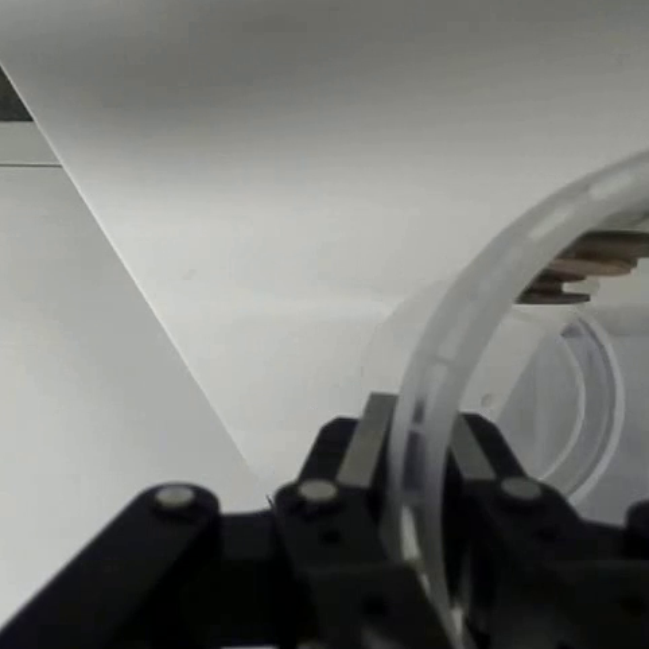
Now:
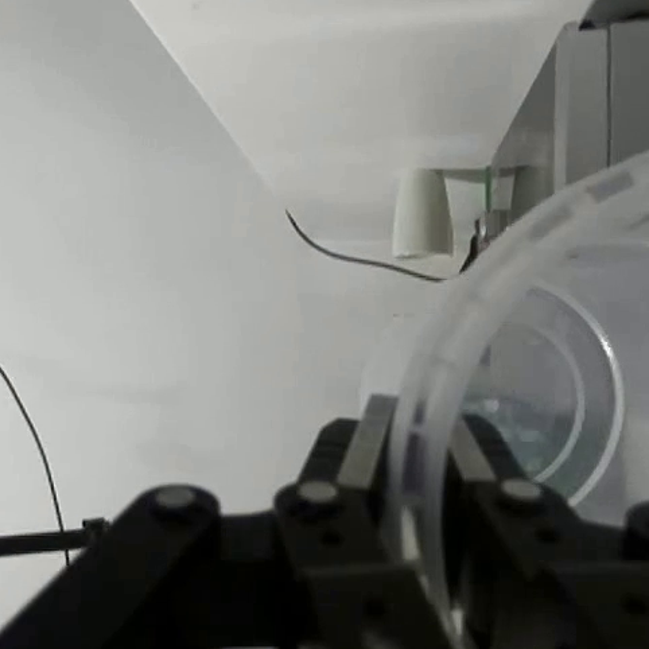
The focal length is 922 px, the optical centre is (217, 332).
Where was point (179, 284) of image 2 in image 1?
hidden
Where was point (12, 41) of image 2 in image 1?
[19, 302]
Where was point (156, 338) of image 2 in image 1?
hidden
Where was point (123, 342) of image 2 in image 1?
hidden
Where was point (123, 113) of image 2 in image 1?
[115, 380]
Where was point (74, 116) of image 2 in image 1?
[68, 378]
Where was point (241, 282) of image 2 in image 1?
hidden
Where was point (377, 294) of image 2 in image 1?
hidden
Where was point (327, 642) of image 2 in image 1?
on the gripper
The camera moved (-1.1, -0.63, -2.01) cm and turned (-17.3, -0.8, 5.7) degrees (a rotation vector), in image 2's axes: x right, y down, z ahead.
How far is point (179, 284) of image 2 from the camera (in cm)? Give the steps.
Same point in image 1: hidden, so can't triangulate
Depth by eye ≈ 194.1 cm
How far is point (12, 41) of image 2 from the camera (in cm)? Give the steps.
Same point in image 1: (19, 302)
Lens distortion: small
Corrected for the turn = (19, 302) rotated by (17.3, 0.8, -5.7) degrees = (6, 34)
Parallax in y = 34 - 41 = -7 px, too small to triangulate
Depth by eye ≈ 198.6 cm
